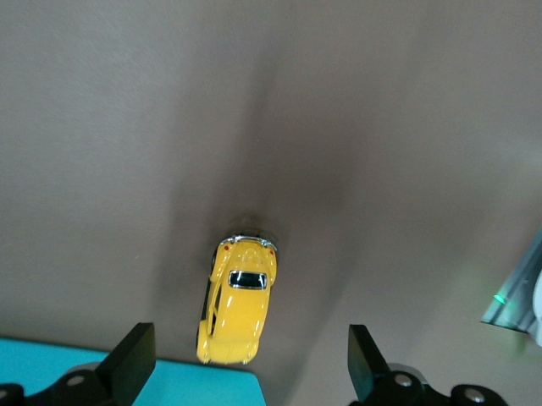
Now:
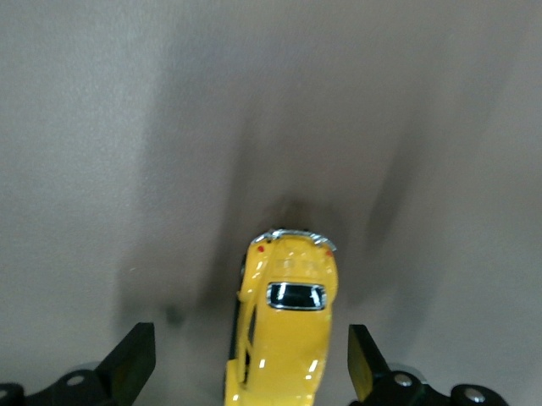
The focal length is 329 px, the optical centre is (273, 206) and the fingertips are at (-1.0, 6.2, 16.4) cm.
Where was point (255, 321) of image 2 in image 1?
[220, 295]
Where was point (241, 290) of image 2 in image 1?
[212, 274]
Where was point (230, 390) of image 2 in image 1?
[201, 339]
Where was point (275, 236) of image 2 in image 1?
[236, 239]
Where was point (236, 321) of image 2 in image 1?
[207, 294]
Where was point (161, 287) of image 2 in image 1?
[156, 269]
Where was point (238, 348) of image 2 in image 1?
[208, 312]
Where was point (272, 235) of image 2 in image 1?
[234, 239]
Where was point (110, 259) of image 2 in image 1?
[122, 250]
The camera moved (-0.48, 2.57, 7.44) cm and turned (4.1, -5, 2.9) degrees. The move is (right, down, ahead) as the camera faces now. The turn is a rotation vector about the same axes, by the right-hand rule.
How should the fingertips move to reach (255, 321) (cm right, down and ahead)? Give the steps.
Match in image 1: (220, 295)
Lens distortion: small
Without the rotation = (220, 295) rotated by (-4.1, 5, -2.9) degrees = (253, 322)
Shift in x = 253 - 255 = -2 px, too small to triangulate
Depth ~ 13.9 cm
Right of the camera = (x - centre x) * depth / focal length = (255 - 273) * 13.9 / 329 = -0.8 cm
Down from the camera = (y - centre y) * depth / focal length = (321 - 206) * 13.9 / 329 = 4.9 cm
From the fingertips = (right, down, depth) - fingertips = (-0.8, 4.9, 13.9) - (-1.0, 6.2, 16.4) = (0.2, -1.3, -2.5) cm
Is that point where the fingertips would close? maybe
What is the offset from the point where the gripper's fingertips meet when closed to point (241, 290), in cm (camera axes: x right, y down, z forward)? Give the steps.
Match in image 1: (212, 274)
Lens distortion: small
Without the rotation = (212, 274) rotated by (-4.1, 5, -2.9) degrees = (245, 300)
Shift in y = 300 - 290 = 10 px
Pixels from centre = 300 - 206 = 94 px
Depth = (focal length * move down - pixels from centre * move ahead) / shift = (329 * 2.57 - 94 * 7.44) / 10 = (845.53 - 699.36) / 10 = 146.17 / 10 = 14.6 cm
Right of the camera = (x - centre x) * depth / focal length = (241 - 273) * 14.6 / 329 = -1.4 cm
Down from the camera = (y - centre y) * depth / focal length = (290 - 206) * 14.6 / 329 = 3.7 cm
From the fingertips = (right, down, depth) - fingertips = (-1.4, 3.7, 14.6) - (-1.0, 6.2, 16.4) = (-0.4, -2.5, -1.8) cm
Is that point where the fingertips would close? no
